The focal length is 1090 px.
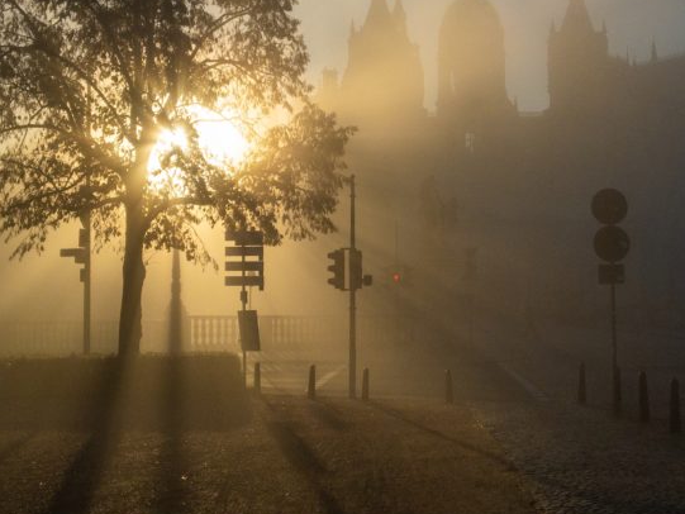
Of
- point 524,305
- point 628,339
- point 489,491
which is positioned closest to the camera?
point 489,491

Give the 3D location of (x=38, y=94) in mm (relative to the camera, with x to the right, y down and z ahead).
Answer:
(-5765, -3111, 21354)

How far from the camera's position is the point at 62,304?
56804 mm

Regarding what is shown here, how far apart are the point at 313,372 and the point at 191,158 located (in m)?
4.93

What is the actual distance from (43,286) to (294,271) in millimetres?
18887

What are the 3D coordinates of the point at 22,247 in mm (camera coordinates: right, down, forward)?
(-6403, -200, 22622)

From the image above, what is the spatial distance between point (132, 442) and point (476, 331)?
39.8 meters

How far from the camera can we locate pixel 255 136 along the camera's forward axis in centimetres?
2282

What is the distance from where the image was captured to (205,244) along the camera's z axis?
24.2 metres

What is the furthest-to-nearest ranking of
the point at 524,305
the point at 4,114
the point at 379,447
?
the point at 524,305, the point at 4,114, the point at 379,447

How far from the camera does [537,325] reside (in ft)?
187

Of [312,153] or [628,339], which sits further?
[628,339]

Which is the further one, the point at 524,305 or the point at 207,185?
the point at 524,305

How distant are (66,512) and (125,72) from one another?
13.3 m

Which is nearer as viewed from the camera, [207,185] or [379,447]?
[379,447]

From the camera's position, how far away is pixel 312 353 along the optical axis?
4499 cm

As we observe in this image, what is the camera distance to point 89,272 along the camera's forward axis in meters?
27.1

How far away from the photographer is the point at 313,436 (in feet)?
50.1

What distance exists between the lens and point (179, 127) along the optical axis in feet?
71.2

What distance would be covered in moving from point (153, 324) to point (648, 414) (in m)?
43.1

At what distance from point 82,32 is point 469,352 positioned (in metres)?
23.5

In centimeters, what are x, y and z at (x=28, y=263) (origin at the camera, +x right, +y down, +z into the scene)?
(-1687, 35, 6081)

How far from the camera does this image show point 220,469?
1232cm
